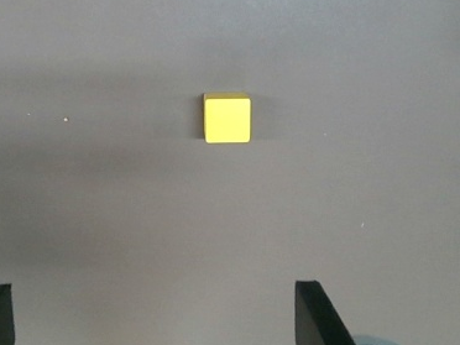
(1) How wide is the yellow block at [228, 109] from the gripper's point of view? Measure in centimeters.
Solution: 5
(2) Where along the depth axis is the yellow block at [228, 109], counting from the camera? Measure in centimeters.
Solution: 53
